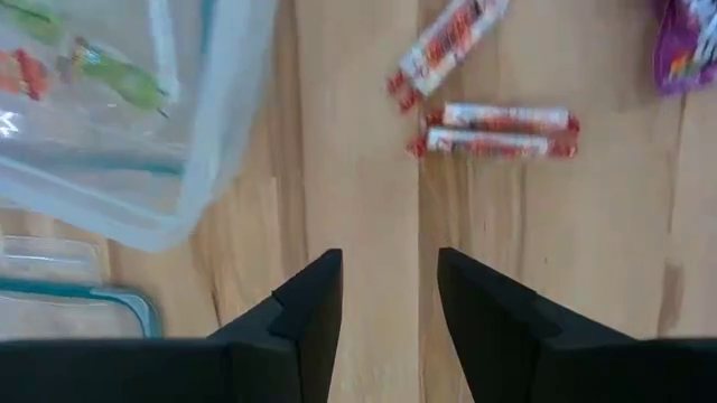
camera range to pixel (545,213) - 7.9 inches
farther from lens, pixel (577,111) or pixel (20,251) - Pixel (20,251)
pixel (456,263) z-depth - 3.7 inches
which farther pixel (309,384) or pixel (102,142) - Pixel (102,142)
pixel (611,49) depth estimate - 7.1 inches
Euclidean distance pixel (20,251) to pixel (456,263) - 12.6 inches
